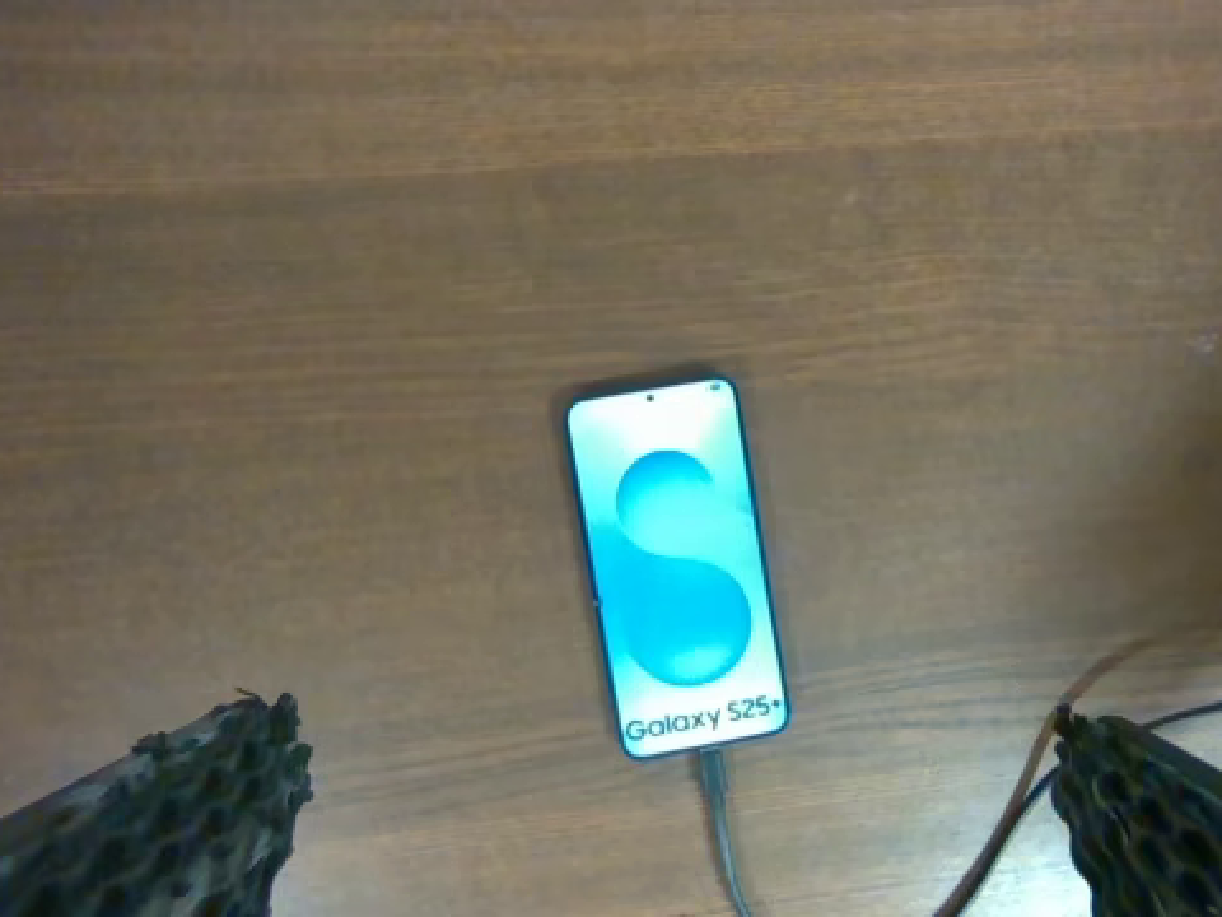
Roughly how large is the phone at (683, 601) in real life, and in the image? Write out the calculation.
True size ≈ 15.7 cm
Opposite edges: (648, 387), (707, 744)
Size in the image = √((707 - 648)² + (744 - 387)²) = 362 px
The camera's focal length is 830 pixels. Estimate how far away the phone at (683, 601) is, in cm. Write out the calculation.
Depth = focal length · true size / size in the image = 830 · 15.7 / 362 = 36.0 cm
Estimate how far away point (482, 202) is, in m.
0.356
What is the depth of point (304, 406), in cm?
35.0
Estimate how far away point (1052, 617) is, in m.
0.384
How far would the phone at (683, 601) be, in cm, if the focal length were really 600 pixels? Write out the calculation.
Depth = focal length · true size / size in the image = 600 · 15.7 / 362 = 26.0 cm
